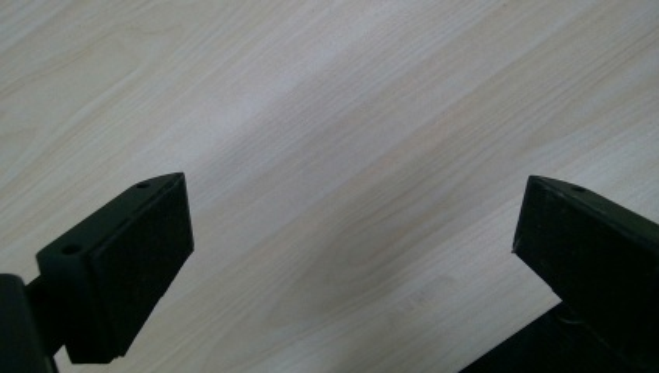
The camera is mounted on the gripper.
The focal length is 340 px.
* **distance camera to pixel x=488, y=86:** 15.8 centimetres.
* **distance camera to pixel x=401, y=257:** 15.6 centimetres.
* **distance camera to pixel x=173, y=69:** 17.2 centimetres.
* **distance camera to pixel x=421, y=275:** 15.4 centimetres.
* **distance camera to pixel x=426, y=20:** 16.3 centimetres.
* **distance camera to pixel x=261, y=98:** 16.7 centimetres.
